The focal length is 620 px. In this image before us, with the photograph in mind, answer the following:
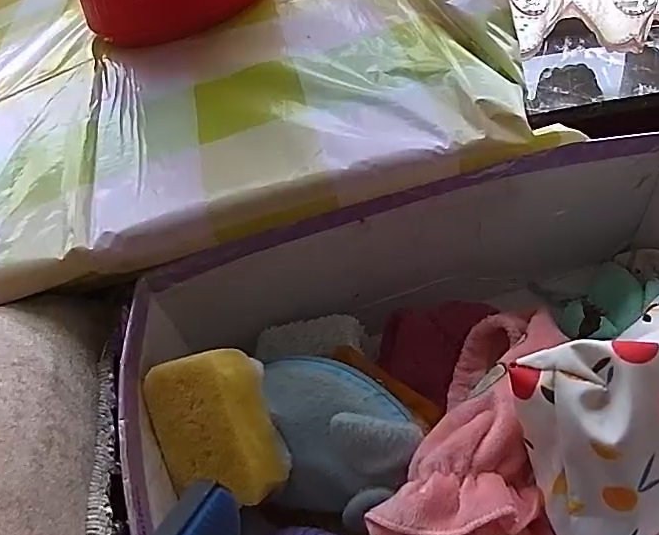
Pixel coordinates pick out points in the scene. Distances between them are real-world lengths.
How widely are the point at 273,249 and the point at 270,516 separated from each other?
128 mm

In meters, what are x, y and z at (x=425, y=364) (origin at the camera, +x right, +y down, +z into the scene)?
(0.046, 0.047, 0.295)

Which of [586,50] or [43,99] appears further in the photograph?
[586,50]

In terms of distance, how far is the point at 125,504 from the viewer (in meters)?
0.220

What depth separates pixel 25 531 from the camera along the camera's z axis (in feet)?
0.557

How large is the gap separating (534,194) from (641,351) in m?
0.139

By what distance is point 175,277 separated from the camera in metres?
0.287

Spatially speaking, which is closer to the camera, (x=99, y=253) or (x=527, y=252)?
(x=99, y=253)

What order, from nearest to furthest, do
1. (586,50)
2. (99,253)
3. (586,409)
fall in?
1. (586,409)
2. (99,253)
3. (586,50)

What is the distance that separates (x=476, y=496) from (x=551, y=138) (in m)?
0.170

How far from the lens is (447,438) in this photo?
0.242m

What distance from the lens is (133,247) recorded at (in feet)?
0.870

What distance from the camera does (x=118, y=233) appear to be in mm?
265

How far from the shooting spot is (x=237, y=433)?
241 millimetres

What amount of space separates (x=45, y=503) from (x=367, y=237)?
0.635 ft

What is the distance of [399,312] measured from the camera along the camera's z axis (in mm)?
317

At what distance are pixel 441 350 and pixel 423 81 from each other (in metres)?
0.133

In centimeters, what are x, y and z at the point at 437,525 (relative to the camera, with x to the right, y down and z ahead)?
(3.8, 9.8, 21.8)

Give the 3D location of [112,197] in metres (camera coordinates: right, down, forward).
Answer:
(-0.104, -0.034, 0.280)

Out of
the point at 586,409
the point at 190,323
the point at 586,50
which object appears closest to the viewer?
the point at 586,409

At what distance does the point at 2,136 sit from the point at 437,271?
0.917 feet

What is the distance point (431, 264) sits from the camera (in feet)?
1.094

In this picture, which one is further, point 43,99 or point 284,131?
point 43,99
